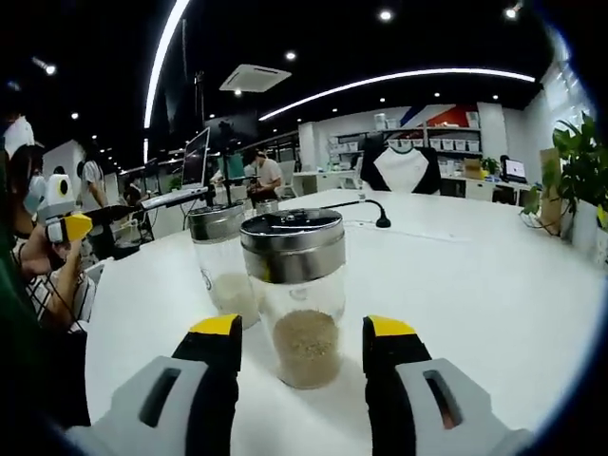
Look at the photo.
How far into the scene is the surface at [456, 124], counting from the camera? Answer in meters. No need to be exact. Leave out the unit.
3.25
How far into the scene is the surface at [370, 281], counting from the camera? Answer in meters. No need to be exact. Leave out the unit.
0.24
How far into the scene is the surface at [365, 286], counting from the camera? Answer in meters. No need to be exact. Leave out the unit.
0.24
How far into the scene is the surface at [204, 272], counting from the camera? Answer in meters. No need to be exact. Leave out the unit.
0.17
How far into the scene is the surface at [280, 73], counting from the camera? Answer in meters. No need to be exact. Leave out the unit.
2.43
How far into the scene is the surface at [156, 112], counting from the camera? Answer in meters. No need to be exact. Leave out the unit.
2.85
